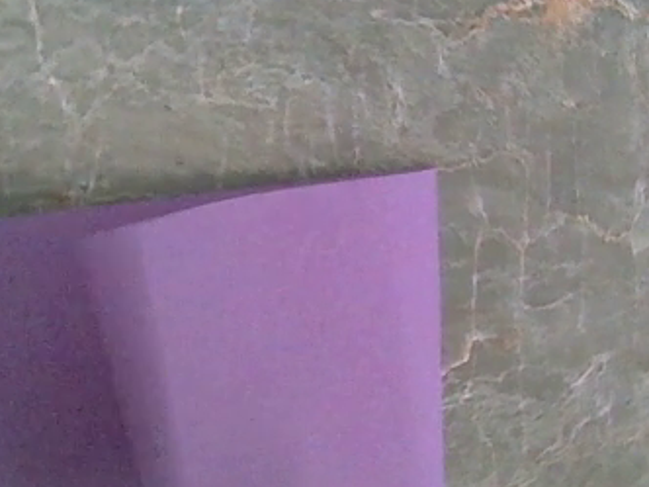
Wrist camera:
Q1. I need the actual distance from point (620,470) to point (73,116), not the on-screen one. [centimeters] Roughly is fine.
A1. 16

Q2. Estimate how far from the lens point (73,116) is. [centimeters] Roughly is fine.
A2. 10

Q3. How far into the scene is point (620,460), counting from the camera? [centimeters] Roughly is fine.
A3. 20

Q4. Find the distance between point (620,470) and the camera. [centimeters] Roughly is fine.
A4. 20

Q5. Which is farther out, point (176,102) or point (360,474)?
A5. point (360,474)

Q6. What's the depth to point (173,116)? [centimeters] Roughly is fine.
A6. 11

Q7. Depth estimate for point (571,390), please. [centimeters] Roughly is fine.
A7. 18

